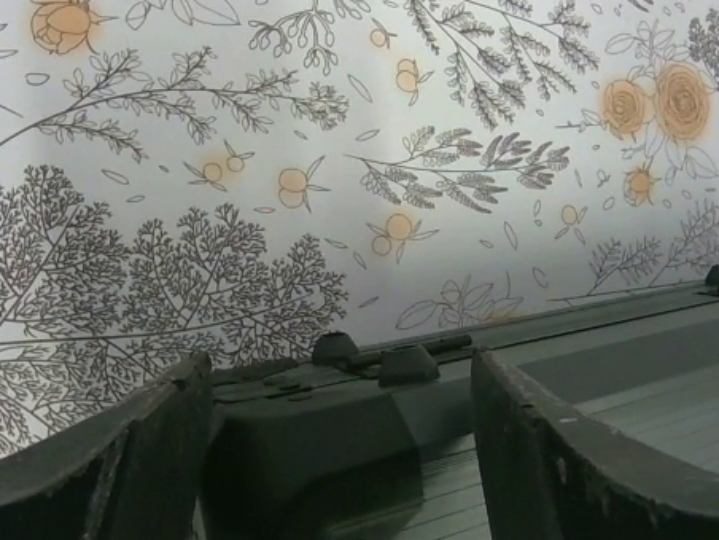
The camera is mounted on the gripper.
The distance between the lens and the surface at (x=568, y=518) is 0.08 meters.
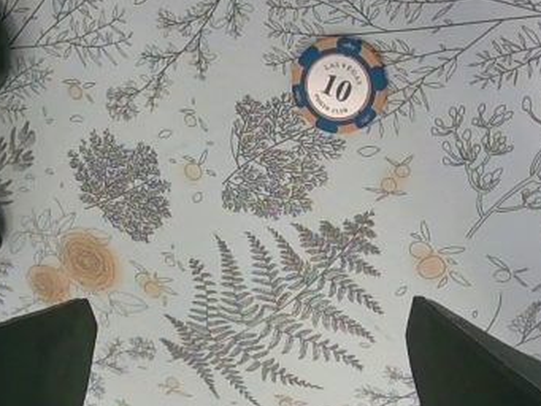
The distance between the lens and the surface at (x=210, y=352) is 0.35 meters.
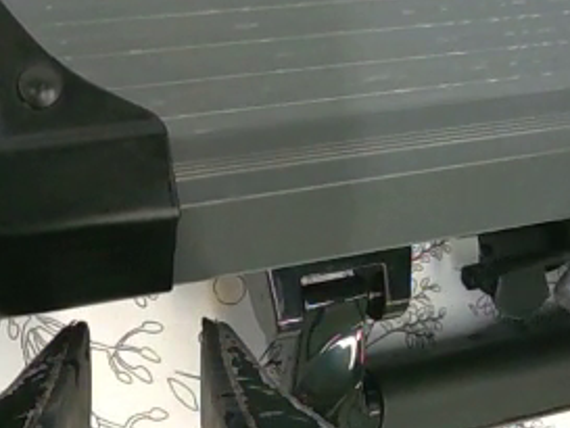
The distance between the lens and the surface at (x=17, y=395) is 0.10 meters.
